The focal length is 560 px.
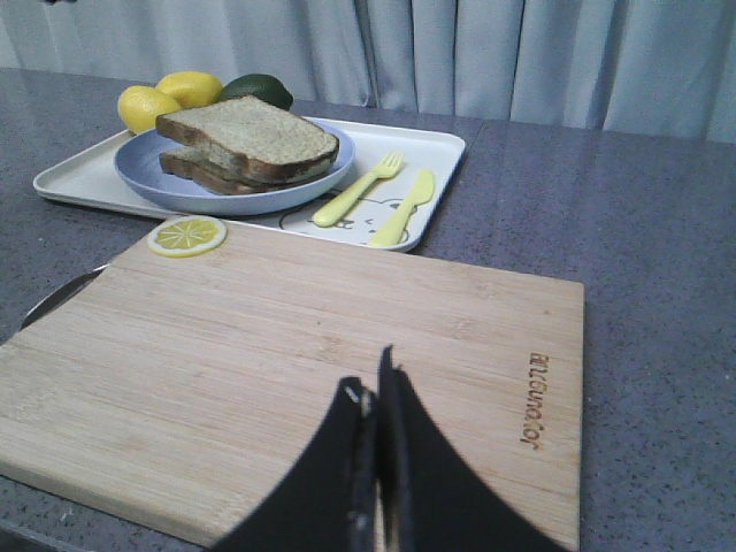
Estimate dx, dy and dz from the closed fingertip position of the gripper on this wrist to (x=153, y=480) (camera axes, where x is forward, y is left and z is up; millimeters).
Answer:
(143, 101, -67)

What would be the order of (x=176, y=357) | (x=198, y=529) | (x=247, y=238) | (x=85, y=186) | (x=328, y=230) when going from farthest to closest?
1. (x=85, y=186)
2. (x=328, y=230)
3. (x=247, y=238)
4. (x=176, y=357)
5. (x=198, y=529)

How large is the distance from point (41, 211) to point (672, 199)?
1.892 feet

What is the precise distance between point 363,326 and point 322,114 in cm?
46.1

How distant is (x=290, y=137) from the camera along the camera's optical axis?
0.508m

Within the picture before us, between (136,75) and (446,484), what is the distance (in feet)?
3.016

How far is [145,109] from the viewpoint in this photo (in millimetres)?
612

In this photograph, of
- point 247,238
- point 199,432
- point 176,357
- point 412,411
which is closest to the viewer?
point 412,411

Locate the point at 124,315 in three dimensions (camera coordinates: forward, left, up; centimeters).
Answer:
(36.0, 15.7, -3.3)

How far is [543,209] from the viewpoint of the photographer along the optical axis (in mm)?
511

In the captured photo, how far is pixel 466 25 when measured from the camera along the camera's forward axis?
0.665 m

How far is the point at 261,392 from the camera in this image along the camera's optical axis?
30.4 centimetres

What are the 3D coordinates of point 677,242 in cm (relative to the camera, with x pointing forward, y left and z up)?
(46.0, -24.8, 1.8)

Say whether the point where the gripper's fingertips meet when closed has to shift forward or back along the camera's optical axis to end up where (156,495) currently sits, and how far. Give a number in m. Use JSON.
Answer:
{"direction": "forward", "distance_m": 0.137}

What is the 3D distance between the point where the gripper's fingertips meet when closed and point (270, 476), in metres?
0.165

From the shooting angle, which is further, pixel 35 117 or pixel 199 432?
pixel 35 117

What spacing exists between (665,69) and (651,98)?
33 mm

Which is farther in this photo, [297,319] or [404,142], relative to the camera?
[404,142]

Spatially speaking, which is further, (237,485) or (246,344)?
(246,344)

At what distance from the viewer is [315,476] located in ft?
0.255

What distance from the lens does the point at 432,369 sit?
31.7 centimetres

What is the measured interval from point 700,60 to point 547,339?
0.451 m

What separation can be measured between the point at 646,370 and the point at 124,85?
808 mm

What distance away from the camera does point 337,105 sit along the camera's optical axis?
771 mm

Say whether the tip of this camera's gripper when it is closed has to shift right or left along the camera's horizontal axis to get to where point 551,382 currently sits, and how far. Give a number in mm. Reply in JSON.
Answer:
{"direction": "right", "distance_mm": 97}

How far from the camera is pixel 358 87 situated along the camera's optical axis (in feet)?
2.475

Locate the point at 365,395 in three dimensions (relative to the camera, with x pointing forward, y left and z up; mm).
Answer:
(102, 1, -24)
